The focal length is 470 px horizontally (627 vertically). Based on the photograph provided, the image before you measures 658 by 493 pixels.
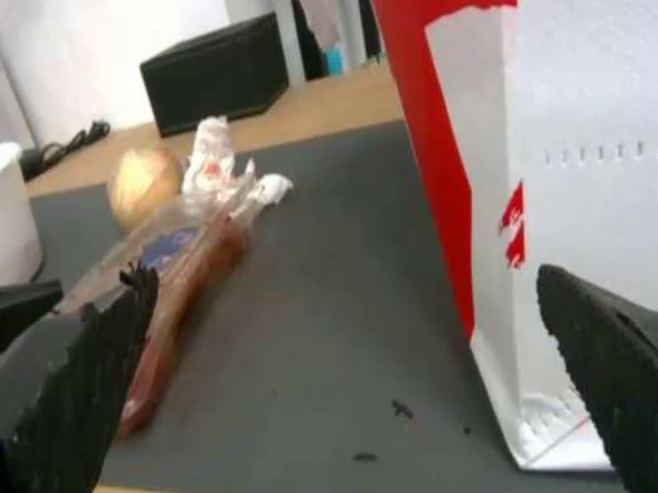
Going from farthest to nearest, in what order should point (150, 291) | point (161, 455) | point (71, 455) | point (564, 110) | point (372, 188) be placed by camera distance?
point (372, 188) → point (161, 455) → point (564, 110) → point (150, 291) → point (71, 455)

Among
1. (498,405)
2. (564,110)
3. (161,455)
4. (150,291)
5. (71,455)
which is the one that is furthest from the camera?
(161,455)

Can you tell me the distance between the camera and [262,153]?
1.842 ft

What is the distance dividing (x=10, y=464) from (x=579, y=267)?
6.23 inches

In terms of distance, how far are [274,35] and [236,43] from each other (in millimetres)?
98

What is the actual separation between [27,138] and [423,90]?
1099 millimetres

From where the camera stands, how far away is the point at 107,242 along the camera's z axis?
48.1 cm

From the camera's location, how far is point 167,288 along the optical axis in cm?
30.1

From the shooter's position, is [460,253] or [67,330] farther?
[460,253]

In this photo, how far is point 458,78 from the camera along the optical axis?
0.539 feet

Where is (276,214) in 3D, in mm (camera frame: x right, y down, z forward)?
(-48, -21, 427)

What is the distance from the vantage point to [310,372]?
10.45 inches

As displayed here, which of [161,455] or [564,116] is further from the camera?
[161,455]

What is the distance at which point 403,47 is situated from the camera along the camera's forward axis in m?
0.192

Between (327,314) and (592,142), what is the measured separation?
18.5 cm

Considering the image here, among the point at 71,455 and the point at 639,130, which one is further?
the point at 639,130

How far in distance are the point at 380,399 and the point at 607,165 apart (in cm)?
13.4

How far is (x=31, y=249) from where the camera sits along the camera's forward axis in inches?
18.33

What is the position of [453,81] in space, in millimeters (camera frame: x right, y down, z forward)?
(43, -43, 167)

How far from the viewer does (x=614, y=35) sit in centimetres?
13.3

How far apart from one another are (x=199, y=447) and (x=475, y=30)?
0.198 metres

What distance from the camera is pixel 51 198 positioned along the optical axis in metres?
0.680

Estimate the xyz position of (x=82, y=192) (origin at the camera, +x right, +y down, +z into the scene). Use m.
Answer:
(-0.350, -0.057, 0.659)
